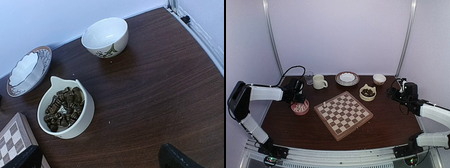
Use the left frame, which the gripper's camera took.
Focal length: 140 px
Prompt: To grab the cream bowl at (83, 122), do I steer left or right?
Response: Horizontally, the cream bowl at (83, 122) is offset from the gripper to the left.

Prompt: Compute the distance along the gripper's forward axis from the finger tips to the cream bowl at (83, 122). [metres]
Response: Along the tool axis, the cream bowl at (83, 122) sits beyond the tool tip by 0.14 metres.

